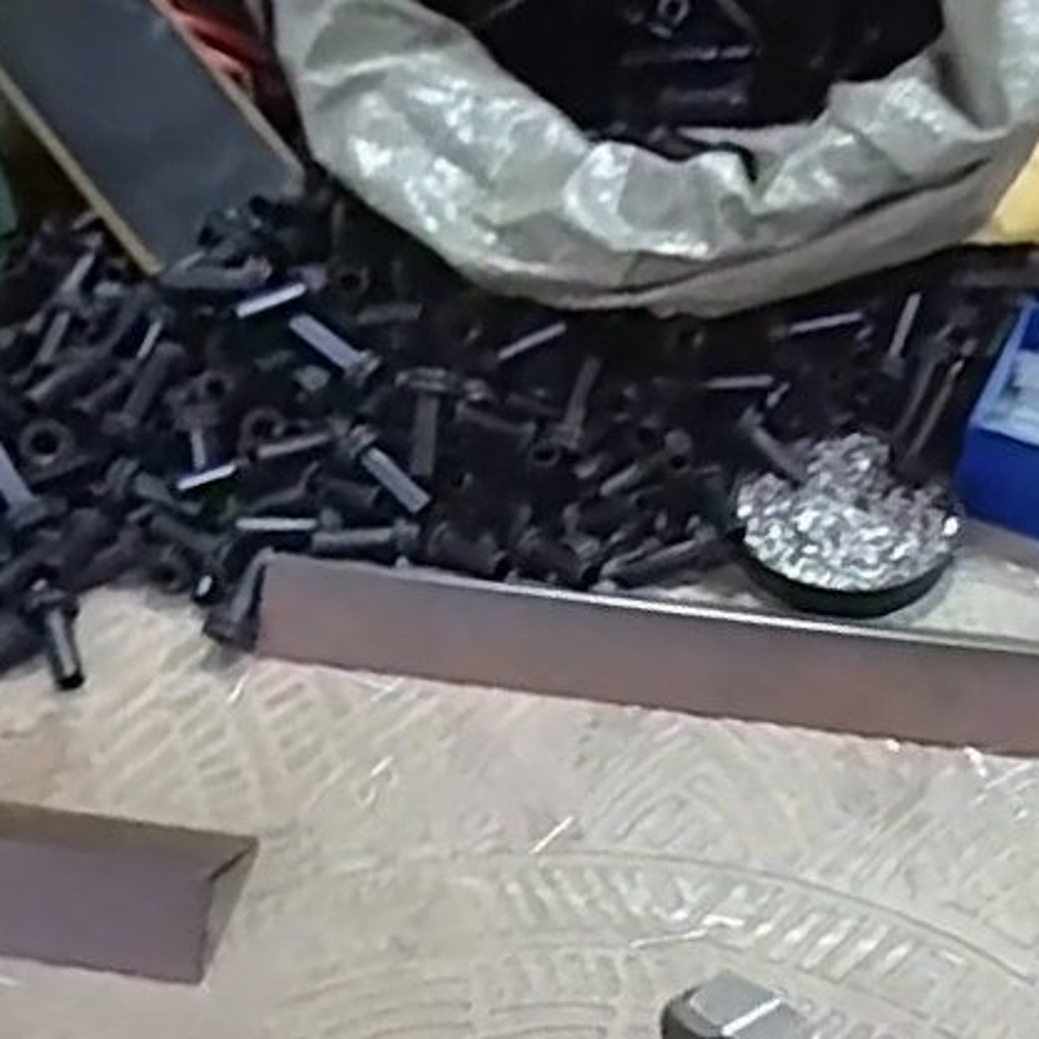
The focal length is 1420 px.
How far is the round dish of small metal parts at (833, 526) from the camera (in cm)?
52.9
